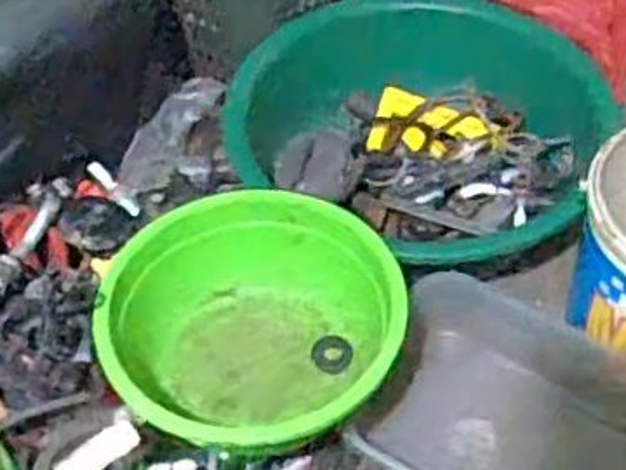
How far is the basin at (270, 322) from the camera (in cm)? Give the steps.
Edge pixels: (92, 322), (409, 322)
Physical size ~ 24.4 cm
Apparent size = 409 - 92 = 317 px
Focal length ~ 990 px
Distance = focal length * physical size / apparent size = 990 * 24.4 / 317 = 76.2 cm
